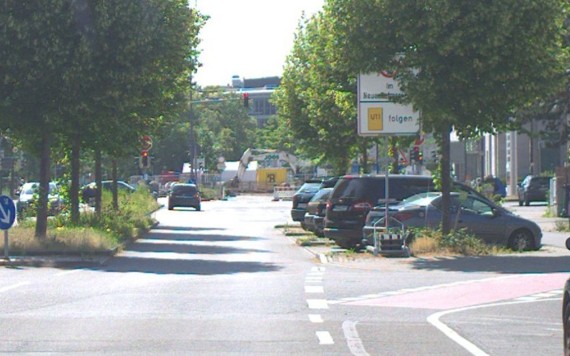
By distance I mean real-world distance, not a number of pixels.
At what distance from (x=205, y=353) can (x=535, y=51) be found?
24645 millimetres

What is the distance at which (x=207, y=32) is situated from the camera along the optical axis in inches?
1719

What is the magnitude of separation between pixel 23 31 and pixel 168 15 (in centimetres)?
279

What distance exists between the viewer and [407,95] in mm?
43630

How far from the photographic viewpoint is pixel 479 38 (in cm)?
4211

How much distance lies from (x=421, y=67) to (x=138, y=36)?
565 cm

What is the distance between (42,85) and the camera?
43159mm

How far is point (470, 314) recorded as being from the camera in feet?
84.2

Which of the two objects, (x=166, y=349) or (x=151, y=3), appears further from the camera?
(x=151, y=3)

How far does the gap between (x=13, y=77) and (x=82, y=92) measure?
4.57 ft

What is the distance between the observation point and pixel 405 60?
1797 inches

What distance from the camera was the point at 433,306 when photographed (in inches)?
1047

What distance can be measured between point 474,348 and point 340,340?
4.23 ft

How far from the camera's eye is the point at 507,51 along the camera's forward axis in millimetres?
42431

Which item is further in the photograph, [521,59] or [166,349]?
[521,59]

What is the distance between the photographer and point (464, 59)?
141 ft

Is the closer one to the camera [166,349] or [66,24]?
[166,349]

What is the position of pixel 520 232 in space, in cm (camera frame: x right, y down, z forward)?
(488, 111, 4656)

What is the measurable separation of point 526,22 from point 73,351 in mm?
24176

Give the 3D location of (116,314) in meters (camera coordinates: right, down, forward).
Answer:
(-1.85, 1.48, 24.43)

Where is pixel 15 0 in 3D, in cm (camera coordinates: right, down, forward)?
(-522, -342, 4302)
